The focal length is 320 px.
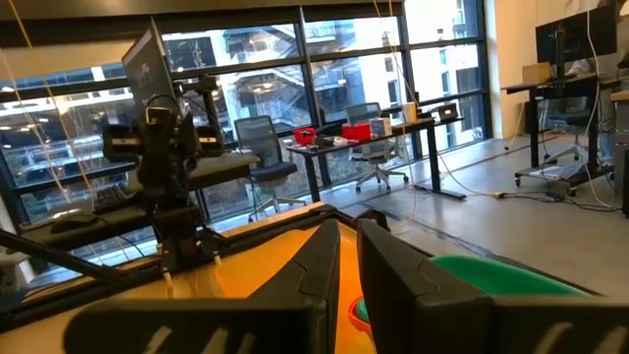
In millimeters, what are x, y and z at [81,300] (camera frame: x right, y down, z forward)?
(-476, 245, 624)

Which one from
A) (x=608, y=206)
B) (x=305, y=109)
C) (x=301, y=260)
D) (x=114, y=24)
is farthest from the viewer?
(x=305, y=109)

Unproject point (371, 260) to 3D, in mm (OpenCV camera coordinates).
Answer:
(14, 22, 84)

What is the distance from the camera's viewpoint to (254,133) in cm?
358.6

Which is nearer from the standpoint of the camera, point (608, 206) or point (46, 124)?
point (608, 206)

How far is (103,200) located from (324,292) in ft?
4.540

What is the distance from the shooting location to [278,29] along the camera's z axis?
3.645 meters

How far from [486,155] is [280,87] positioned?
289.3 centimetres

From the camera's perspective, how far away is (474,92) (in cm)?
479.5

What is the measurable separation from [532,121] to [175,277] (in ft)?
12.093

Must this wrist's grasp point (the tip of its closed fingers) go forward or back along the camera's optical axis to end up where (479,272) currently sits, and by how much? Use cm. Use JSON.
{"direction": "forward", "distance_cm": 25.4}

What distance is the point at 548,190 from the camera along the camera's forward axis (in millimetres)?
2897

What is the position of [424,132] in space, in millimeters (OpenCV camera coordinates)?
(1417, -609, 4349)

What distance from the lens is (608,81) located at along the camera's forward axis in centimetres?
255.5

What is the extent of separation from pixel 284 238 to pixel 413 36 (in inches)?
174.70

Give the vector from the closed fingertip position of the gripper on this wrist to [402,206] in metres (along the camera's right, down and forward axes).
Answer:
(0.828, 0.281, 3.148)

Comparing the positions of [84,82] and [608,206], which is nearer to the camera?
[608,206]

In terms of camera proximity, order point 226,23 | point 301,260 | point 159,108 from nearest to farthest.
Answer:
point 301,260 → point 159,108 → point 226,23

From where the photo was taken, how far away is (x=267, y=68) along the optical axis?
144.95 inches

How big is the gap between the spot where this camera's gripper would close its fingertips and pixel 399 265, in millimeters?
38

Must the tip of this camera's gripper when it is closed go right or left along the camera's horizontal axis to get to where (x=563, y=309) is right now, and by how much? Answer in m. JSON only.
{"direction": "right", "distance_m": 0.016}

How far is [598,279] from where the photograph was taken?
5.608 feet

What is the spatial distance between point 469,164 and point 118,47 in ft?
13.534

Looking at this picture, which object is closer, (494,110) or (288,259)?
(288,259)

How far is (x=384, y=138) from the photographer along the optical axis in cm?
273.3

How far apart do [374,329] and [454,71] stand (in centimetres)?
526.0

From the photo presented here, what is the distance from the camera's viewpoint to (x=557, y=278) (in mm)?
1772
